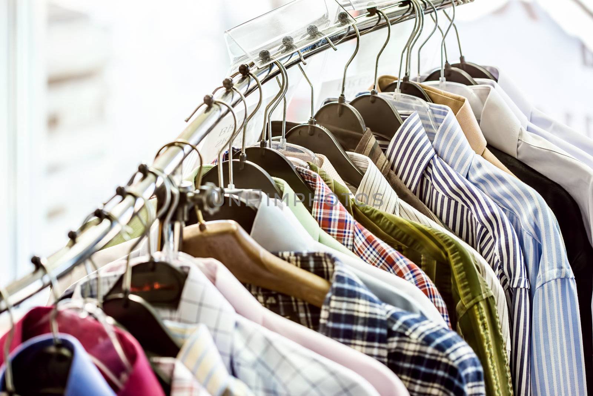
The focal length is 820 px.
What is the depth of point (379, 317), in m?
1.139
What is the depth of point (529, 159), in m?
1.678
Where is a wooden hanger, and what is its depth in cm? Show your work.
Pixel: (252, 261)
Edge pixels: (185, 227), (325, 296)
Apparent size = sqrt((325 - 185)**2 + (296 - 227)**2) = 156 px
Actual size ~ 22.1 cm
Depth = focal length * actual size / apparent size = 820 * 22.1 / 156 = 116.2 cm
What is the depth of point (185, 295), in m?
1.065
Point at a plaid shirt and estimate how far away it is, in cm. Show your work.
Pixel: (365, 239)
Edge pixels: (296, 169), (449, 321)
Apparent size = sqrt((449 - 296)**2 + (321 - 169)**2) = 216 px
Actual size ~ 35.8 cm
Depth = focal length * actual size / apparent size = 820 * 35.8 / 216 = 135.9 cm
